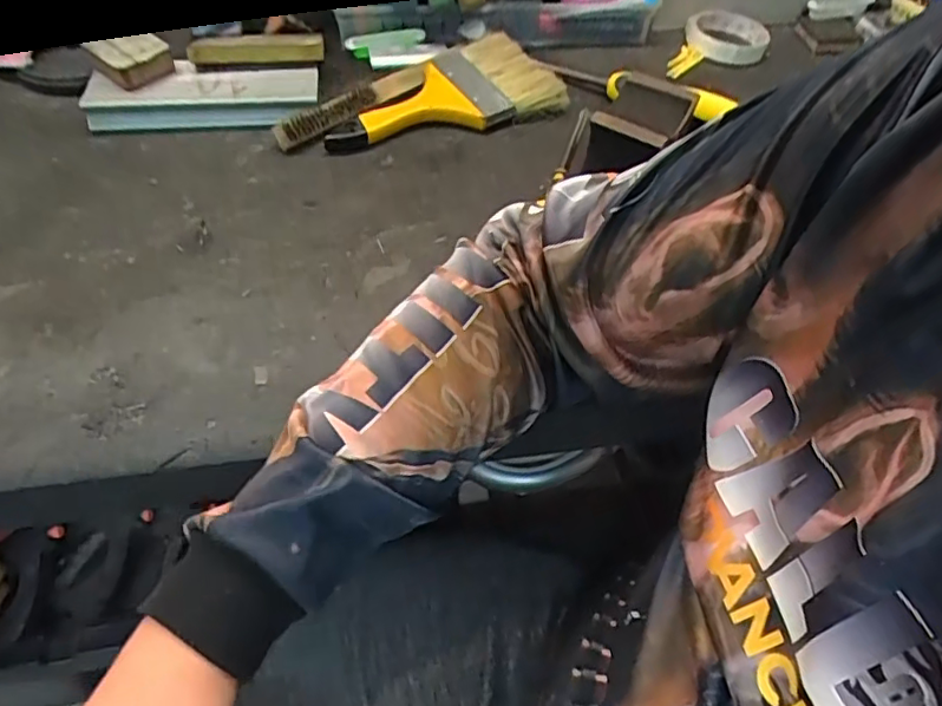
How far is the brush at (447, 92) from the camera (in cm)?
63.0
